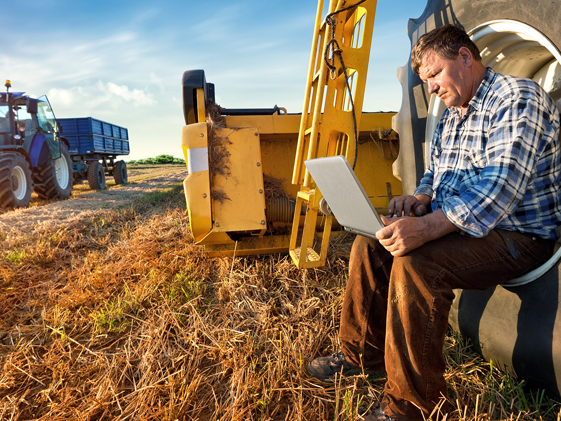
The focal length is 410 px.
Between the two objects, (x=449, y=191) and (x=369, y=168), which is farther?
(x=369, y=168)

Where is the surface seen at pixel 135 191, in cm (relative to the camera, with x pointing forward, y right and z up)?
(1065, -370, 49)

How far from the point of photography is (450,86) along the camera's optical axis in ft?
5.43

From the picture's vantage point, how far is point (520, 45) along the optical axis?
6.03 ft

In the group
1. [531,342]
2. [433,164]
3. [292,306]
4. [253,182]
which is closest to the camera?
[531,342]

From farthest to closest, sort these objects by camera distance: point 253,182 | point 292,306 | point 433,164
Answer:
point 253,182 → point 292,306 → point 433,164

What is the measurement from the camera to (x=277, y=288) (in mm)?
2744

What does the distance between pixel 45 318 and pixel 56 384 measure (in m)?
0.84

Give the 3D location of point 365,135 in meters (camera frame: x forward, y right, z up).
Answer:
(3.38, 0.71, 0.62)

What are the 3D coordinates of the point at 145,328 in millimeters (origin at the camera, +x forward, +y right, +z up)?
(2363, -763, -672)

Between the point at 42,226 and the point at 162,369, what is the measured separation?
4.02m

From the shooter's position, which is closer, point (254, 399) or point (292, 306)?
point (254, 399)

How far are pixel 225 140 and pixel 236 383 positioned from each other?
1.72m

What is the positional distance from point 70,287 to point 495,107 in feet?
9.96

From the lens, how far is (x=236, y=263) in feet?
10.1

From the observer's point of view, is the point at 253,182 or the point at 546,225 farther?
the point at 253,182

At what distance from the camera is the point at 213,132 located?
2.96 m

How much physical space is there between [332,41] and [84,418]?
90.1 inches

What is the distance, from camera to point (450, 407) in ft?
4.93

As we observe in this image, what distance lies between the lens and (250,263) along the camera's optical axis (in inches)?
122

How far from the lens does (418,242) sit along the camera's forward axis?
4.70 feet

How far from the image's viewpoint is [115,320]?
2.48 metres

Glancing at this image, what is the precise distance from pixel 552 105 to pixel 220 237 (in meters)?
2.19
